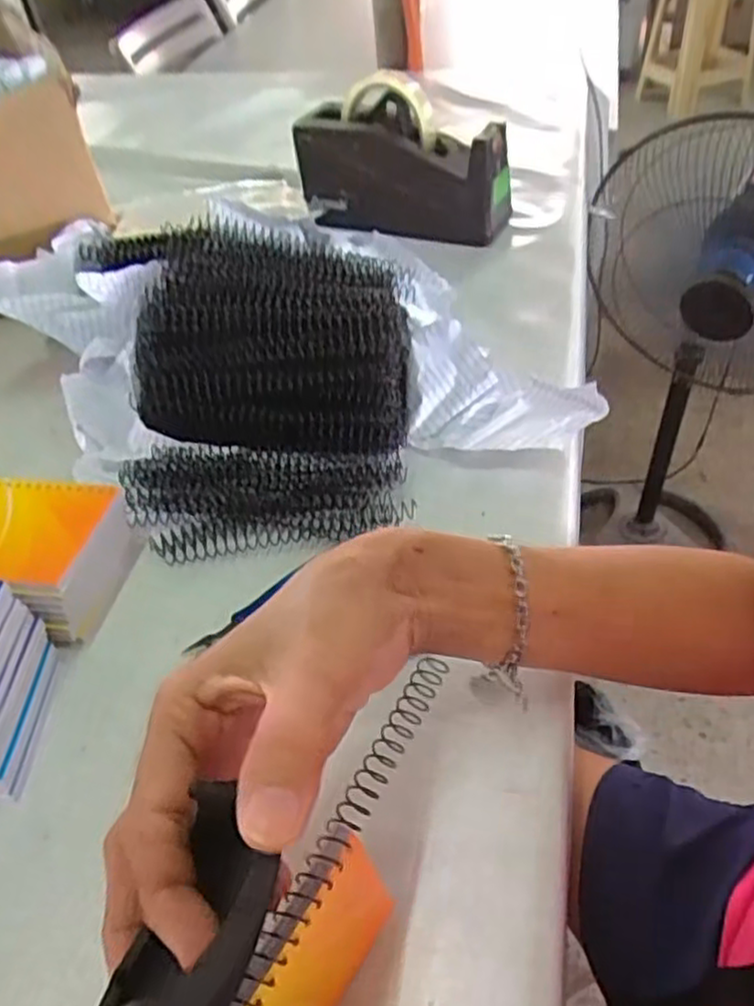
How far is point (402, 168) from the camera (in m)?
0.662
